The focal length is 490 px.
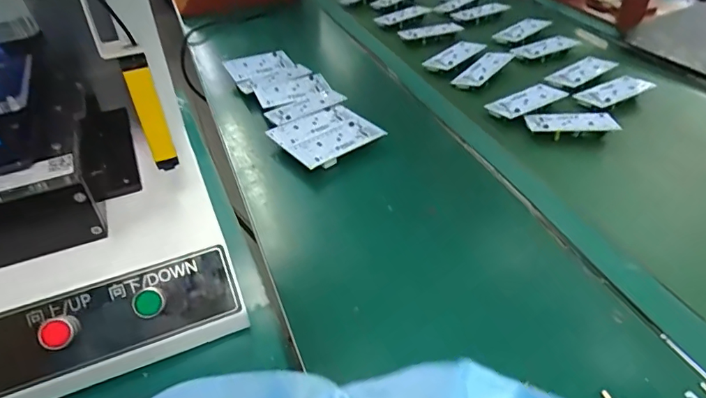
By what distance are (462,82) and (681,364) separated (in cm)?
52.0

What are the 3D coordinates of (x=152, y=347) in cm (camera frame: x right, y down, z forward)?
(-19.2, 14.2, 47.0)

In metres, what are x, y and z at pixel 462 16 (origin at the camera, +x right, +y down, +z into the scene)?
(0.225, -0.375, 1.008)

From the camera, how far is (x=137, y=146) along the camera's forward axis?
0.516 metres

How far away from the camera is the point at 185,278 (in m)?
0.483

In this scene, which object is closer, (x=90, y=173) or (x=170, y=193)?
(x=90, y=173)

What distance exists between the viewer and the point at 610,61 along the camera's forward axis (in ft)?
2.682

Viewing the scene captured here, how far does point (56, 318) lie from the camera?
435 millimetres

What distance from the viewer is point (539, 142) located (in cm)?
67.1

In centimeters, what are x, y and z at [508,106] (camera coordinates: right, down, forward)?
(22.5, -13.4, 71.0)

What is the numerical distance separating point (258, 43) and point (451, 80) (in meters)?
0.510

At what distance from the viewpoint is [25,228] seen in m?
0.449

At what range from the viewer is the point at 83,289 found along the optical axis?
45.1cm

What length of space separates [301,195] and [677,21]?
0.877 meters

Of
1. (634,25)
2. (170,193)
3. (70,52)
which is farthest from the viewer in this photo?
(634,25)

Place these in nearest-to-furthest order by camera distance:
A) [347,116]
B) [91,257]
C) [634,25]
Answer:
[91,257]
[347,116]
[634,25]

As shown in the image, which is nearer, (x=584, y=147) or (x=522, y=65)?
(x=584, y=147)

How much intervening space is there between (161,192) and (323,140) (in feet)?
0.701

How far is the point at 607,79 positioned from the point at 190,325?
0.702 m

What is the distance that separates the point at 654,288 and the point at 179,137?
0.522m

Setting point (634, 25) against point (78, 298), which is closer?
point (78, 298)

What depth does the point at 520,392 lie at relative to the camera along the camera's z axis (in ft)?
1.085

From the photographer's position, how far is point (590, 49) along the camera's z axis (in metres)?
0.870
